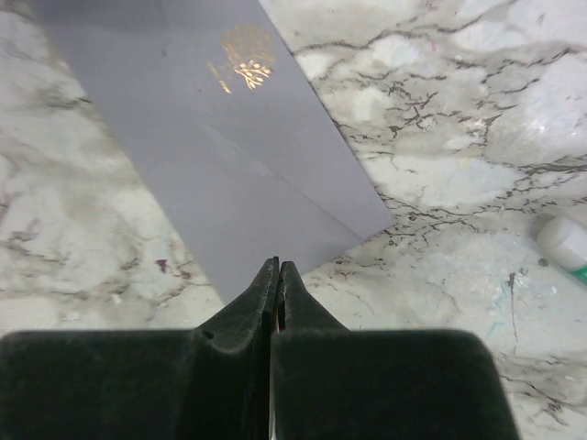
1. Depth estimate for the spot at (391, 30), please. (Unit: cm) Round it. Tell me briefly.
17 cm from the camera.
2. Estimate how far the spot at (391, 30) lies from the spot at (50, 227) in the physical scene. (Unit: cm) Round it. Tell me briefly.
Approximately 24 cm.
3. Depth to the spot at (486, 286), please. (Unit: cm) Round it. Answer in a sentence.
I'd estimate 18 cm.
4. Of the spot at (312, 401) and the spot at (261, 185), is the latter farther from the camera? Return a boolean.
true
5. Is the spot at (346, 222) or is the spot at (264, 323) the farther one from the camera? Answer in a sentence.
The spot at (346, 222) is more distant.
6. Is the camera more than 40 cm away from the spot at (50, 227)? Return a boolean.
false
